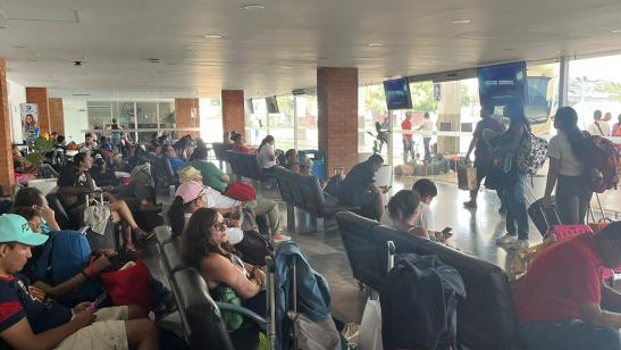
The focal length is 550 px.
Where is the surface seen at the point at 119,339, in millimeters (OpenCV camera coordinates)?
(-1017, 876, 2964)

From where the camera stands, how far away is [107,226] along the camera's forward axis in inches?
230

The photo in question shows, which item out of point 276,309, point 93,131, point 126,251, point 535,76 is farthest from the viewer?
point 93,131

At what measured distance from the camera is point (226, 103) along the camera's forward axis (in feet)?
70.6

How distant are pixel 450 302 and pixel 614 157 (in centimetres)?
399

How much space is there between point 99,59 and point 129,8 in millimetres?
5780

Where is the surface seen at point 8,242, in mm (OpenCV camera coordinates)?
(-1547, 346, 2861)

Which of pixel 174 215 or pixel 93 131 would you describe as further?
pixel 93 131

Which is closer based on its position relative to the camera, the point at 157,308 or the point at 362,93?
the point at 157,308

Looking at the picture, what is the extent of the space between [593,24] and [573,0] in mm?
1705

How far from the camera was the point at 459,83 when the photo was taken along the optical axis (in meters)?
15.6

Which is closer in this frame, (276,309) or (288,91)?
(276,309)

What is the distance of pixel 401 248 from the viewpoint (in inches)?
144

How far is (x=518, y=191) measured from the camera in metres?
7.03

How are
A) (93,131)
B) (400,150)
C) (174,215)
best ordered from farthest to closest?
(93,131) → (400,150) → (174,215)

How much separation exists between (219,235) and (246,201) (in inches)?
132

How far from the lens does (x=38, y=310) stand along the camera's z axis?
3069mm

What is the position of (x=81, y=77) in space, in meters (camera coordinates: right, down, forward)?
(-6.46, -2.74, 15.76)

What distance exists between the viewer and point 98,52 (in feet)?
31.5

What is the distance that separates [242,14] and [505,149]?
364 cm

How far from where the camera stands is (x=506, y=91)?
11.2m

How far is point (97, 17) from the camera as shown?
19.7 feet

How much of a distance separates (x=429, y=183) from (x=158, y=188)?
27.0 feet
